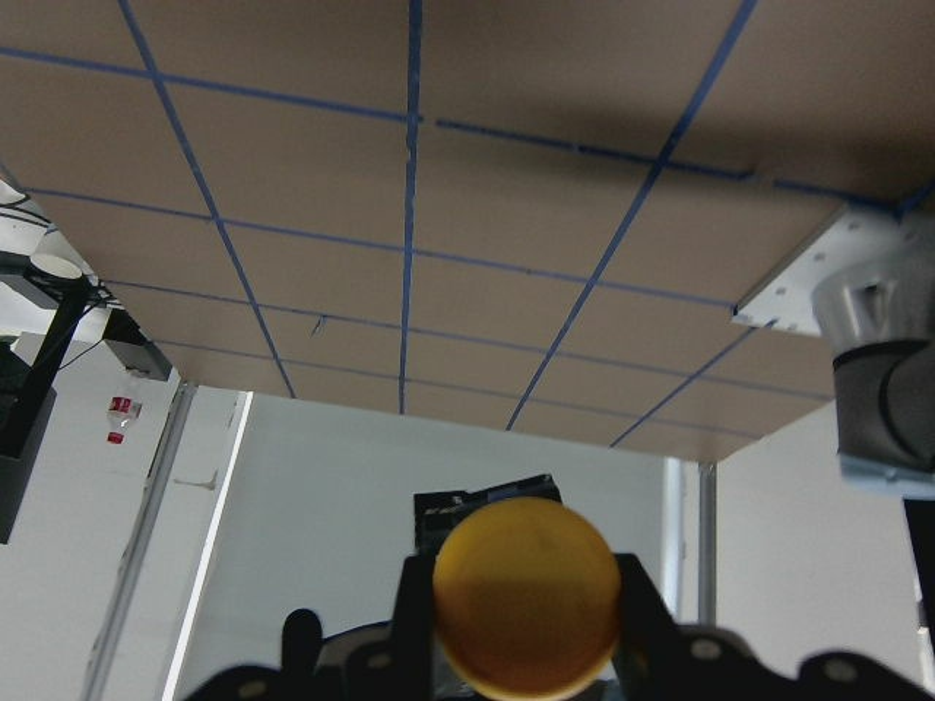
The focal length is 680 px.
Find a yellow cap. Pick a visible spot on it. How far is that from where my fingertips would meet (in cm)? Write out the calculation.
Where the fingertips would meet: pixel (520, 597), depth ≈ 16.0 cm
Yellow cap: pixel (528, 576), depth ≈ 13.6 cm
Forward = object depth - fingertip depth = 13.6 - 16.0 = -2.4 cm
Right of the fingertips ≈ 0.0 cm
Down from the fingertips ≈ -1.3 cm
Straight-line distance = √(forward² + right² + down²) = √((-2.4)² + 0.0² + (-1.3)²) = 2.7 cm
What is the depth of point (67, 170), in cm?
76.3
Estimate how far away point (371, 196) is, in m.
0.76
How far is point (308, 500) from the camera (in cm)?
247.4
